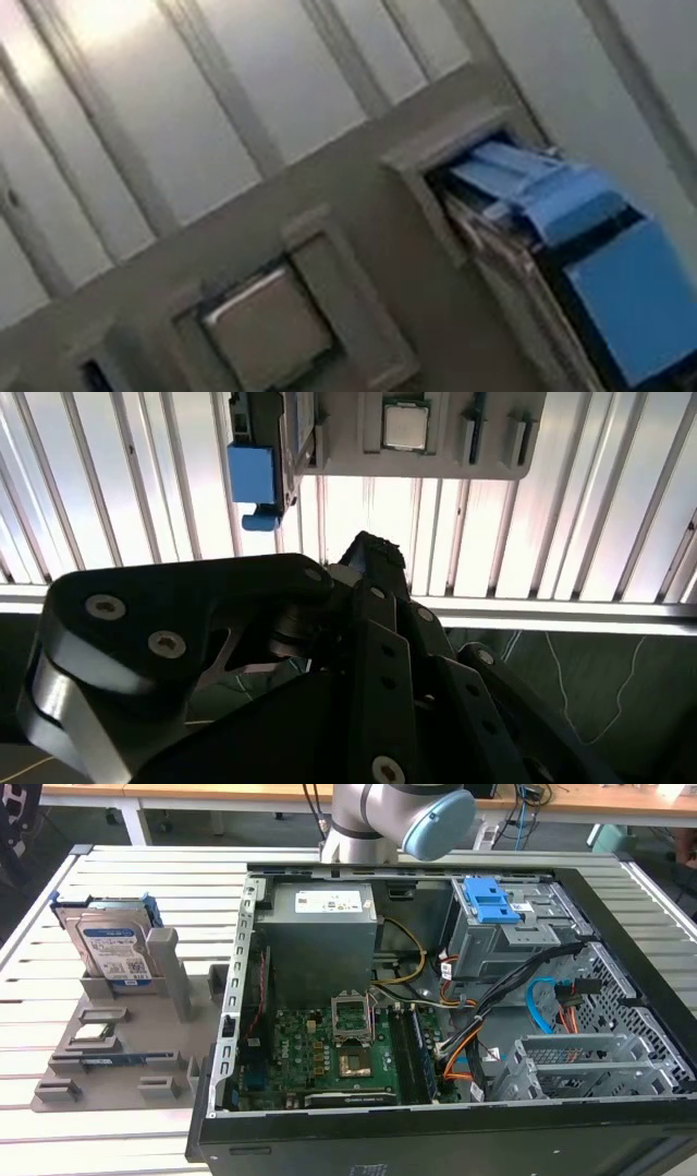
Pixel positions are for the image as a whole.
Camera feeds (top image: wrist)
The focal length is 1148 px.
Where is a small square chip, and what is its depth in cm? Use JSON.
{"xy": [265, 333], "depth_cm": 35.7}
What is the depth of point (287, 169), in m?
0.369
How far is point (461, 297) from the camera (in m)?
0.367
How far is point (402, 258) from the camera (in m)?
0.368
